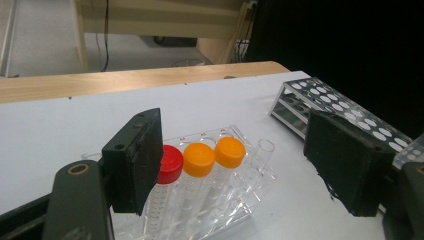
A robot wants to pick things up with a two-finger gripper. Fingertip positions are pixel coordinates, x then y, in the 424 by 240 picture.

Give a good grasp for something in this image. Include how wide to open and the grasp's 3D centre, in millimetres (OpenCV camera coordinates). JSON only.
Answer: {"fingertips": [[254, 154], [255, 181]], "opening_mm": 34, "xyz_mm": [40, 44, 205]}

